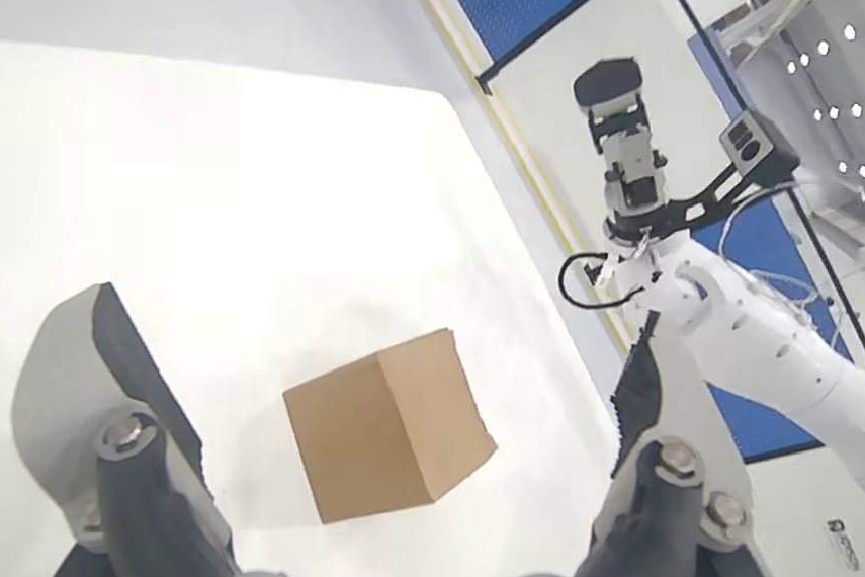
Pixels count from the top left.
The width across the brown carton works out to 105 mm.
